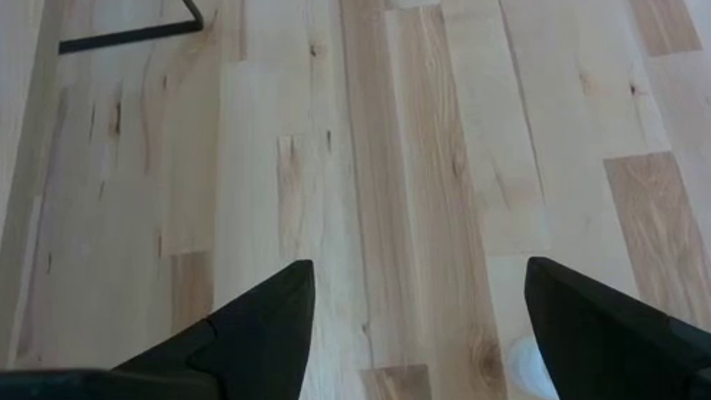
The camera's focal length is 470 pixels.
Query: Depth to the point at (245, 397), please. Report lengths in centimetres. Tell me briefly.
Result: 6.7 cm, roughly.
Query: Could you estimate how far the point at (392, 330) is from the camera (centimetres)? Answer in a sentence.
Result: It's about 28.4 cm away.
Query: Which object, the point at (350, 13) or the point at (404, 353), has more distance to the camera? Tell me briefly.
Result: The point at (350, 13), by depth.
Query: Say which is more distant from the camera: the point at (260, 88) or the point at (455, 326). Tell me briefly.
Result: Looks like the point at (260, 88).
Query: The point at (245, 397) is how far from the point at (455, 326) (centimetres)? Answer in a sentence.
Result: They're about 23.2 cm apart.
Query: Estimate the camera's range to the point at (241, 69). Report lengths in centimetres. Answer in a sentence.
Result: That's 36.5 cm.
